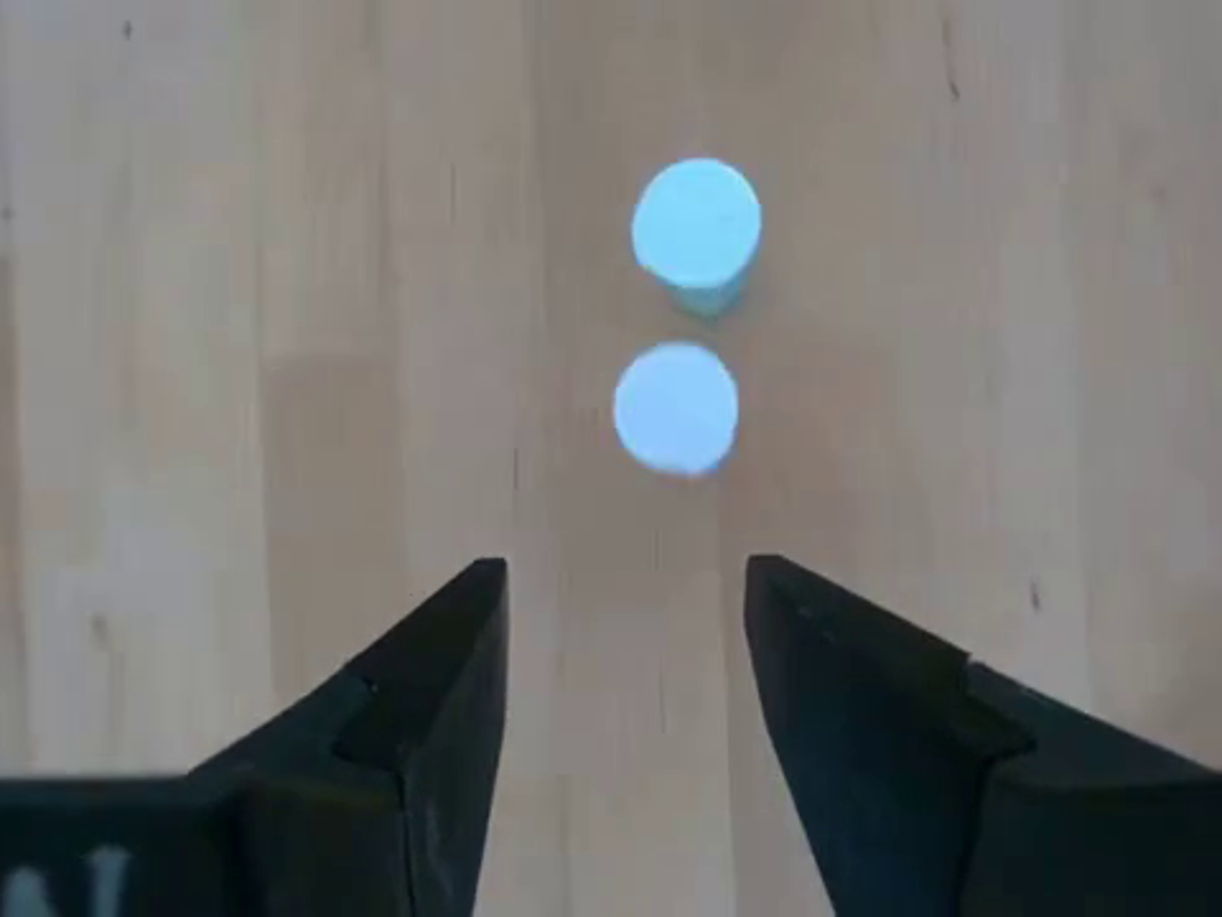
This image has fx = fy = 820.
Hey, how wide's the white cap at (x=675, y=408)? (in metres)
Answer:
Side to side, the width of the white cap at (x=675, y=408) is about 0.025 m.
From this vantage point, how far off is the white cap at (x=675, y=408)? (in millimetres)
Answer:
Looking through the camera, the white cap at (x=675, y=408) is about 168 mm away.
